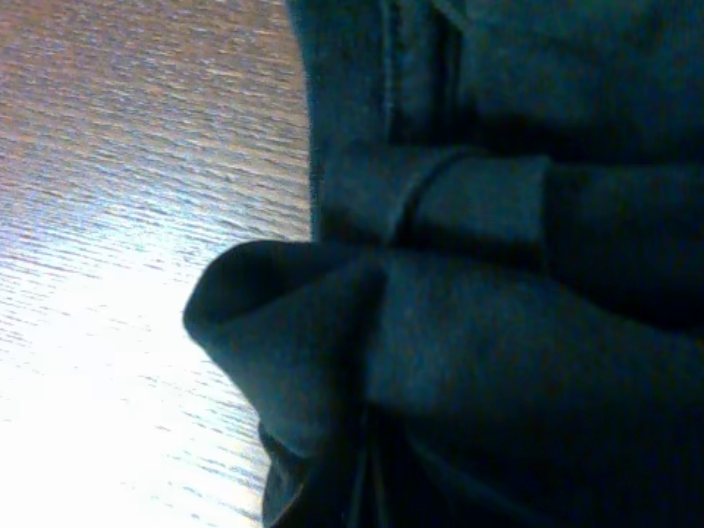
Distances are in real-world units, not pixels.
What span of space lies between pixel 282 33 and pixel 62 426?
0.422 ft

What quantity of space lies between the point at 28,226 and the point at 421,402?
0.341ft

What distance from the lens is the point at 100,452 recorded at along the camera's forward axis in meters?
0.141

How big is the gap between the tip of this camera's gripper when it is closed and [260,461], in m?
0.041

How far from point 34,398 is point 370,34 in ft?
0.453

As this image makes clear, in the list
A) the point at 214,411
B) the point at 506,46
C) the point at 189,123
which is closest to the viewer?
the point at 506,46

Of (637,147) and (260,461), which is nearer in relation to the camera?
(637,147)

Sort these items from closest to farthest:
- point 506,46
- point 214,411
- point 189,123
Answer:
point 506,46, point 189,123, point 214,411

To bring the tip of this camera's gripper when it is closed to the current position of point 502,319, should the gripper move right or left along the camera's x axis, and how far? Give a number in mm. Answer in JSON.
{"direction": "right", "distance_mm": 22}

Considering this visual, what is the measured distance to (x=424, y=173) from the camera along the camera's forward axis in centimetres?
7.8

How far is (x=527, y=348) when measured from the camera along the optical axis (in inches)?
3.03

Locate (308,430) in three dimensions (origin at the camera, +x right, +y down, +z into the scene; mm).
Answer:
(-8, 32, 92)

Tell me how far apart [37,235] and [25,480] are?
91mm

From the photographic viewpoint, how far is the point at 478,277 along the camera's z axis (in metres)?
0.078

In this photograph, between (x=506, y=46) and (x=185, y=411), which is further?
(x=185, y=411)

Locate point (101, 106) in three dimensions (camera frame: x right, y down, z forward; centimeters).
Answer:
(-5.2, -3.3, 10.1)

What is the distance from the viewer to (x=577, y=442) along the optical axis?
8.2 centimetres

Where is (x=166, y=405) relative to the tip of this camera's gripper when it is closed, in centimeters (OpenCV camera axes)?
(-5.1, 0.2, 3.1)

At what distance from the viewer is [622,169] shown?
0.074 m

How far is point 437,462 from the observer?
0.291 ft

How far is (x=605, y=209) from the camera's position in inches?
2.92

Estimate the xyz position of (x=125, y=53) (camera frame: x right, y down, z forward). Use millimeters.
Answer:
(-45, -42, 95)

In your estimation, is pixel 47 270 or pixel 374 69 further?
pixel 47 270

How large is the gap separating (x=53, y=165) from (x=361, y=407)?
0.289ft

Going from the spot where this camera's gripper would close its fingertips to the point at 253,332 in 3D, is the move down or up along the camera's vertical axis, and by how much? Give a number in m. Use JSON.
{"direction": "up", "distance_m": 0.023}

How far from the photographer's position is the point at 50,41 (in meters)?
0.099

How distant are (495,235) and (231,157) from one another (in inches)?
2.10
